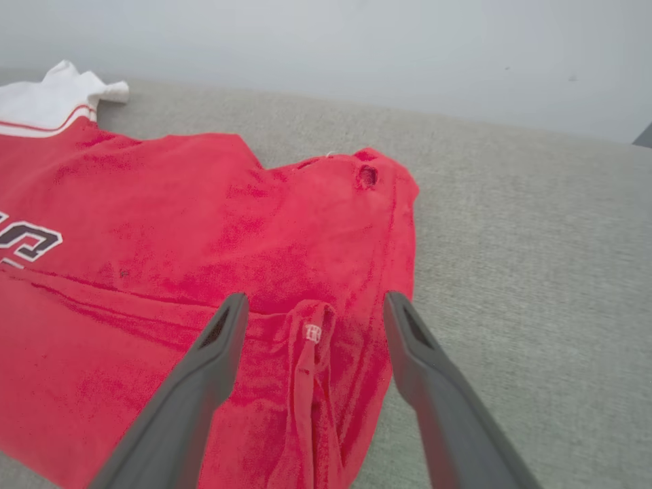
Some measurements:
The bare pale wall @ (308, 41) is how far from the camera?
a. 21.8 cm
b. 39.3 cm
b. 39.3 cm
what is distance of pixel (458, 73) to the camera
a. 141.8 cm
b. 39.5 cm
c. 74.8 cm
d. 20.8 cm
b. 39.5 cm
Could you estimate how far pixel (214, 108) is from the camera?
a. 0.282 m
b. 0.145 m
a. 0.282 m
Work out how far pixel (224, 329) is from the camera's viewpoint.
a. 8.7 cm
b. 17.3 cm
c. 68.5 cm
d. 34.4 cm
a. 8.7 cm
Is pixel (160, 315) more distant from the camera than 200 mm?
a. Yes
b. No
b. No
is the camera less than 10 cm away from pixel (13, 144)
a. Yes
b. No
b. No
